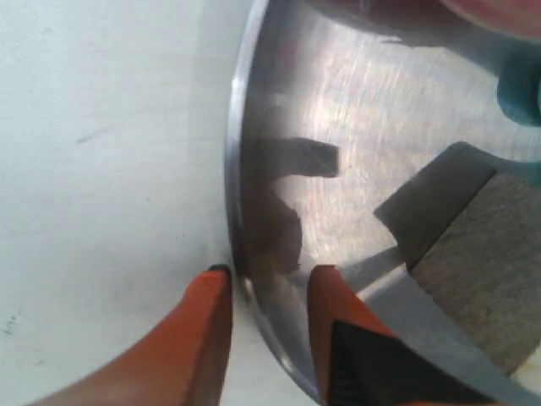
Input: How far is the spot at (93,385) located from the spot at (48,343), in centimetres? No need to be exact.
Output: That's roughly 8 centimetres.
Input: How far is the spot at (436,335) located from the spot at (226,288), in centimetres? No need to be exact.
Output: That's roughly 10 centimetres.
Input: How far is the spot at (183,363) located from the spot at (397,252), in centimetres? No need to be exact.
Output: That's roughly 10 centimetres.
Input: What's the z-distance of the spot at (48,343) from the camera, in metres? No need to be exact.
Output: 0.13 metres.
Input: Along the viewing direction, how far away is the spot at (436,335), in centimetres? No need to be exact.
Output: 16 centimetres from the camera.
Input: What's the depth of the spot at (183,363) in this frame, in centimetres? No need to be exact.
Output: That's 7 centimetres.
